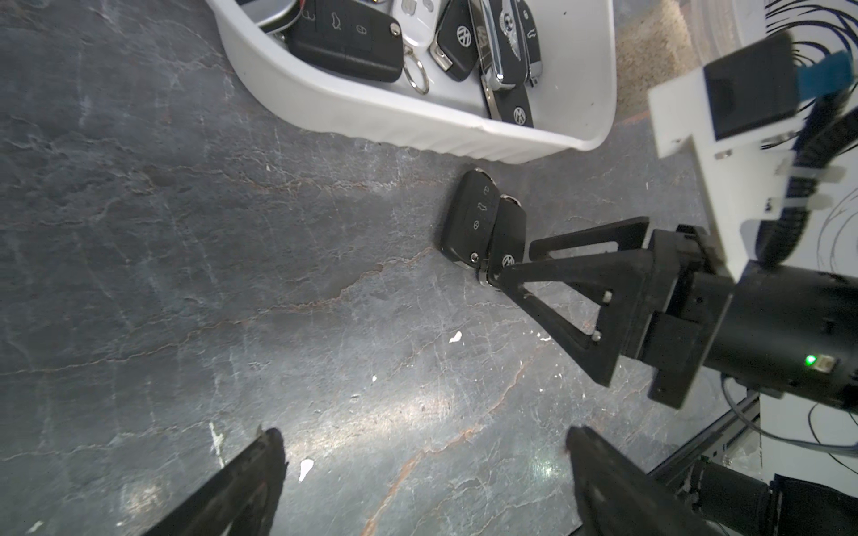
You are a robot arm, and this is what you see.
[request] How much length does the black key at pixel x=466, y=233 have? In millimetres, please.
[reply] Roughly 67 mm
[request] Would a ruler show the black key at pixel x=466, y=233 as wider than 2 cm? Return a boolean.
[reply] True
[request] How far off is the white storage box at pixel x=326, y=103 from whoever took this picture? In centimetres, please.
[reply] Roughly 12.1 cm
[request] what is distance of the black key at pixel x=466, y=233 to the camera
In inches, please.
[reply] Roughly 8.0 in
